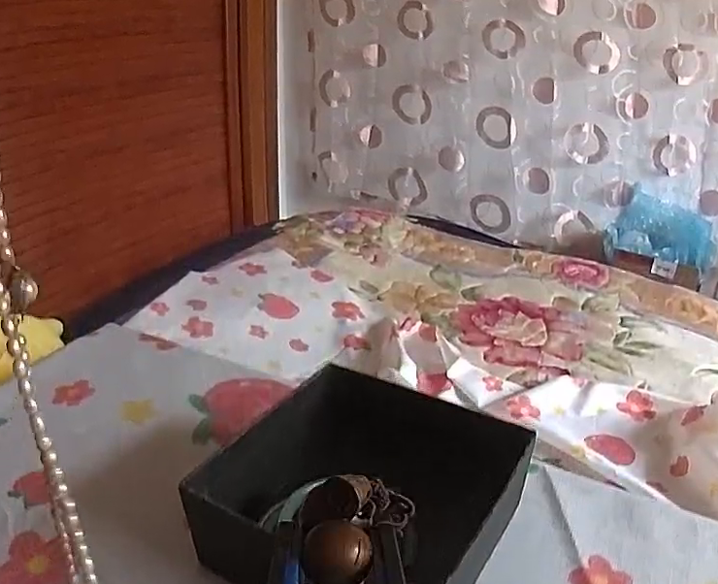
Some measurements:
Operator: Depth-wise, which is further back, the spot at pixel [641, 261] or the spot at pixel [606, 544]?
Robot: the spot at pixel [641, 261]
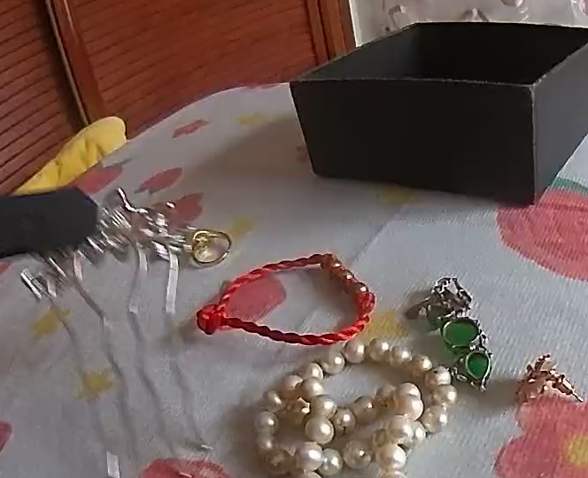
Operator: Depth-wise, which is further back, the spot at pixel [571, 196] or the spot at pixel [287, 26]?
Robot: the spot at pixel [287, 26]
